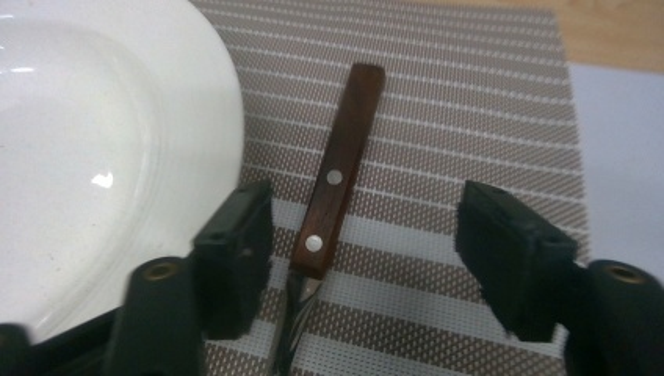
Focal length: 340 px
Camera-to-brown wooden handle range? Answer in millimeters.
131
So how far away from us is the spot at pixel (639, 300) in this picture? Answer in millimeters.
57
Point to the striped placemat, then give the depth in millimeters.
(470, 118), 153 millimeters
Locate a white plate with one point.
(94, 148)
Straight-line distance, the spot at pixel (572, 321) to the spot at pixel (299, 61)? Answer in millimeters.
151
